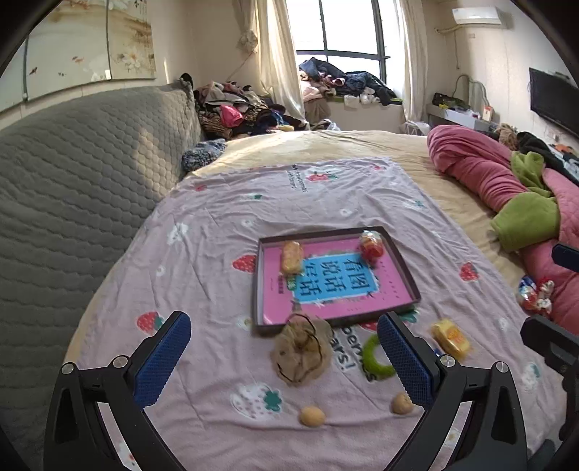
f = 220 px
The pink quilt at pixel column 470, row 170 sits 0.627 m from the camera.
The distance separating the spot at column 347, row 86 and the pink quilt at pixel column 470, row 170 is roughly 2.340 m.
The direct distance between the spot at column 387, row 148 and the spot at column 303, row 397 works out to 1.286 m.
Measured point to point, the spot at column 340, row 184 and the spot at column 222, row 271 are 0.499 m apart.
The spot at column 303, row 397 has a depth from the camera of 0.275 m.
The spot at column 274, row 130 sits 1.671 m from the camera.
